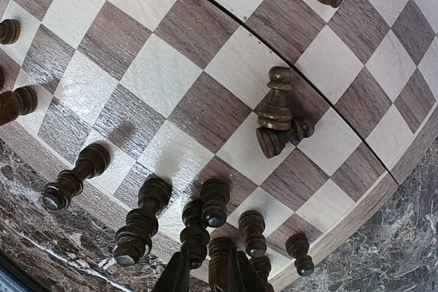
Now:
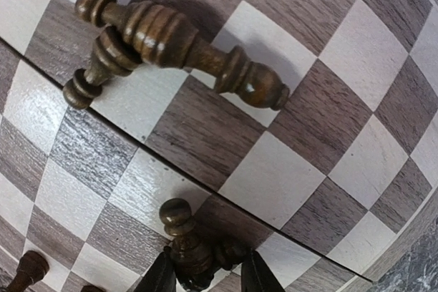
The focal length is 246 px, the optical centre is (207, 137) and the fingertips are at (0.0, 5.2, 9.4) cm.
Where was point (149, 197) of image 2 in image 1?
[241, 66]
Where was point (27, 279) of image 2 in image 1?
[90, 167]
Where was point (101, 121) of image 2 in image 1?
[212, 3]
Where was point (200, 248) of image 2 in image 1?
[286, 109]
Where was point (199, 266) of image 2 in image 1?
[282, 125]
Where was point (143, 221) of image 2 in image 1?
[231, 88]
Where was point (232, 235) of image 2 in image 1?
[301, 104]
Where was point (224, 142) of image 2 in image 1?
[300, 28]
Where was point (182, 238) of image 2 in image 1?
[279, 94]
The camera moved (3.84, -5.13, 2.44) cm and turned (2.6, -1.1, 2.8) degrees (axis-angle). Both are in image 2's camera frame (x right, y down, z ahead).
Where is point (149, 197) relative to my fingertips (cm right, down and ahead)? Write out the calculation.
In image 1: (241, 66)
Lens distortion: small
Corrected for the turn = (241, 66) rotated by (-2.6, 1.1, -2.8) degrees = (242, 76)
Parallax in y = 76 - 197 = -121 px
Pixels from centre = 76 - 137 = -61 px
Depth = (focal length * move down - pixels from centre * move ahead) / parallax = (246 * (-5.13) - (-61) * 2.44) / (-121) = (-1261.98 - (-148.84)) / (-121) = -1113.14 / (-121) = 9.2 cm
Right of the camera ~ -2.3 cm
Down from the camera ~ 2.4 cm
Offset = (right, down, depth) - fingertips = (-2.3, 2.4, 9.2) - (0.0, 5.2, 9.4) = (-2.3, -2.8, -0.2) cm
Between the fingers? no
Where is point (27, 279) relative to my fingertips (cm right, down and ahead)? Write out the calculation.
In image 1: (90, 167)
Lens distortion: too large to triangulate
Depth ~ 8.9 cm
Right of the camera ~ -9.4 cm
Down from the camera ~ 7.4 cm
Offset = (right, down, depth) - fingertips = (-9.4, 7.4, 8.9) - (0.0, 5.2, 9.4) = (-9.4, 2.2, -0.5) cm
Between the fingers? no
